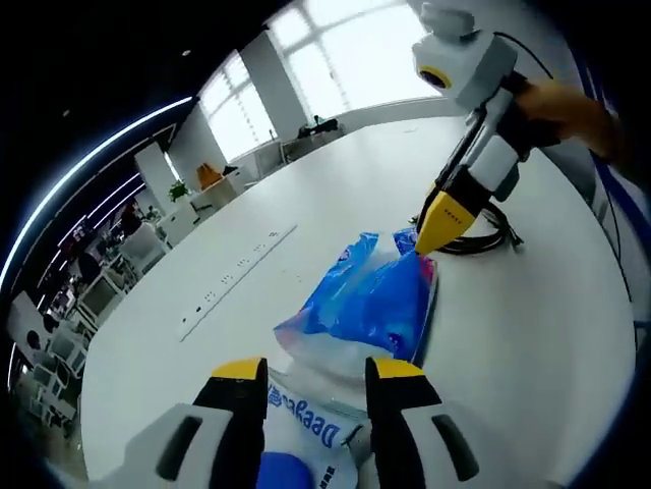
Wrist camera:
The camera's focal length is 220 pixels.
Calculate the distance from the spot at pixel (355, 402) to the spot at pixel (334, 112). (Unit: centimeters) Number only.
285.7

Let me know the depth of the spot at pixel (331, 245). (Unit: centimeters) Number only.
31.6

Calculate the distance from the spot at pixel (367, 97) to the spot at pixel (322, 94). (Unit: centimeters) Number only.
63.2

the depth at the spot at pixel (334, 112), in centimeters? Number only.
224.3

